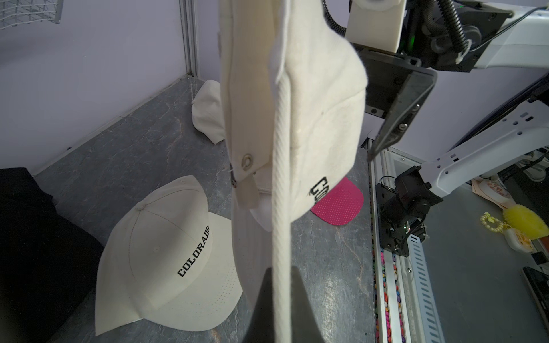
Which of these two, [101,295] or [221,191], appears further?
[221,191]

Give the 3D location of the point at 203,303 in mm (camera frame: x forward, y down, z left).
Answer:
(315, 206, 120)

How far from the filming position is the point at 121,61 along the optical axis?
48.8 centimetres

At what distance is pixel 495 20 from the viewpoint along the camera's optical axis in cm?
17.9

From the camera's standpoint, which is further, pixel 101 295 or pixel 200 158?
pixel 200 158

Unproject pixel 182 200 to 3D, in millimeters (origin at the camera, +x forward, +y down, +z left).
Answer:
(302, 47, 147)

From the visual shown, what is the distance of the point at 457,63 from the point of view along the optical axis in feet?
0.63

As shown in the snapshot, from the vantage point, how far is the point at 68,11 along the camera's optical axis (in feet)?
1.20

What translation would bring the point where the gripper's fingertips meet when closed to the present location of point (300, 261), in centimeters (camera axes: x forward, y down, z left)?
(30.1, 12.9, -4.8)

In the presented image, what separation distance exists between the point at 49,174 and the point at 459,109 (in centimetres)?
105.7

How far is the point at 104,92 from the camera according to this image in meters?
0.47

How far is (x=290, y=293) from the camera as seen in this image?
2.70 inches

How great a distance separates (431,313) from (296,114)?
0.54 m

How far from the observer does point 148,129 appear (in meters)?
0.51

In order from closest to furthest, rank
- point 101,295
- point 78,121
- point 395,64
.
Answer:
1. point 395,64
2. point 101,295
3. point 78,121

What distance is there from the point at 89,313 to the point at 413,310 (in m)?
0.57

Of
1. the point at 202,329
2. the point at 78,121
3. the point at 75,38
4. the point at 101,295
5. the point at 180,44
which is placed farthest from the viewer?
the point at 180,44

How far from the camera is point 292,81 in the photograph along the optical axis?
0.219ft

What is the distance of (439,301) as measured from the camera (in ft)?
1.37

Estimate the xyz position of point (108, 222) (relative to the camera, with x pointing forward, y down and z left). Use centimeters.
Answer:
(35.4, 9.3, 30.9)

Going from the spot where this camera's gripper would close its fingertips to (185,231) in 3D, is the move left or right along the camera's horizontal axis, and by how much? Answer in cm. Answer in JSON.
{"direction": "left", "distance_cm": 13.5}

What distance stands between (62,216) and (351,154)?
0.49m

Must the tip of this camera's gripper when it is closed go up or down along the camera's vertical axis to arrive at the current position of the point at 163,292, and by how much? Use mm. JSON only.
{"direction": "down", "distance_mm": 117}

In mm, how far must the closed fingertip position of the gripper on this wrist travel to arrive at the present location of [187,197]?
259

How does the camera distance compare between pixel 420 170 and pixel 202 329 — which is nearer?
pixel 202 329

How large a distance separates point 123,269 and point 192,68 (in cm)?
68.2

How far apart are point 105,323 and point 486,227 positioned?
94.1 centimetres
